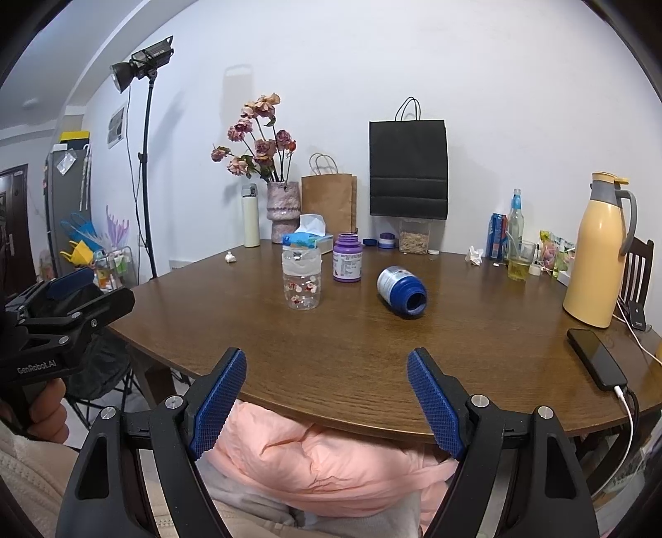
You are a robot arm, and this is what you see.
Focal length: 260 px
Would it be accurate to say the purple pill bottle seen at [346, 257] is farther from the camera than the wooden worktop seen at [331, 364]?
yes

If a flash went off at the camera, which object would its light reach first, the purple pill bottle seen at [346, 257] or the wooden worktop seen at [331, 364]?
the wooden worktop

